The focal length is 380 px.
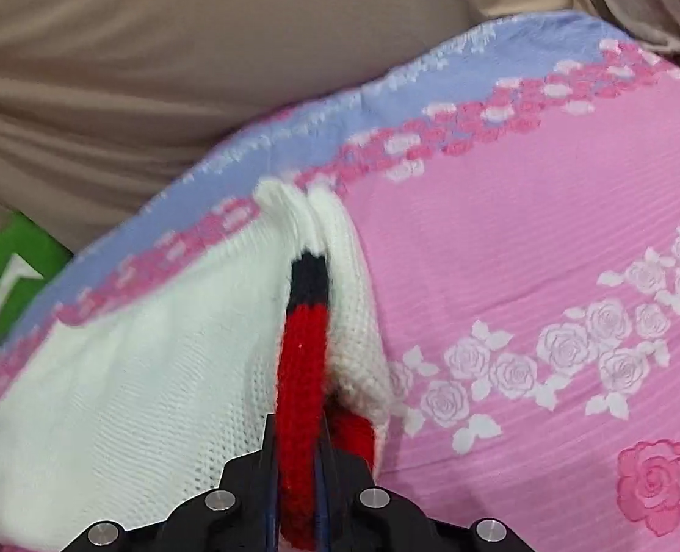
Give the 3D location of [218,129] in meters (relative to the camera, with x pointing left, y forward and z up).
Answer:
(0.206, 0.616, 0.269)

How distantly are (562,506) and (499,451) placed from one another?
3.4 centimetres

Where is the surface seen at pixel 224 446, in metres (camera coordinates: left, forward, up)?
(0.046, 0.136, -0.068)

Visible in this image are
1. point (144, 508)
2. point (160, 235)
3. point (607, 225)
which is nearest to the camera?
point (144, 508)

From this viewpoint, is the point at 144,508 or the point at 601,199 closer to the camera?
the point at 144,508

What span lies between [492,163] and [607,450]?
0.216 meters

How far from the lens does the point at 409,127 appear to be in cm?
36.5

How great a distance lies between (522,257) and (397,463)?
0.123m

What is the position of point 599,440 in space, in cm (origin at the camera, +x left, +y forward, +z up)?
(-9.9, 10.7, -5.5)

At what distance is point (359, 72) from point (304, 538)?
613mm

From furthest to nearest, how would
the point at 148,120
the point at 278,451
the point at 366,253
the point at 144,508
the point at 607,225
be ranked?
the point at 148,120
the point at 366,253
the point at 607,225
the point at 144,508
the point at 278,451

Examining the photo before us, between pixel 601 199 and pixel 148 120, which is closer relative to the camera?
pixel 601 199

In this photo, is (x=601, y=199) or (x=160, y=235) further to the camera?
(x=160, y=235)

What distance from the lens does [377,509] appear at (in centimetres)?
6.8

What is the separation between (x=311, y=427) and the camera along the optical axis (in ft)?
0.329

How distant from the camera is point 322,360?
0.122m

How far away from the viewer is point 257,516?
0.067 m

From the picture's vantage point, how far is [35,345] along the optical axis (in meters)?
0.457

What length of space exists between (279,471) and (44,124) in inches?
31.23

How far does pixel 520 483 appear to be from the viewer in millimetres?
110

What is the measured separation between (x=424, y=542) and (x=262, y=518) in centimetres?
3.4

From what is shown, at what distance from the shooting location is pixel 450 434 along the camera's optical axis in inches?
5.37

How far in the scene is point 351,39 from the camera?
19.88 inches
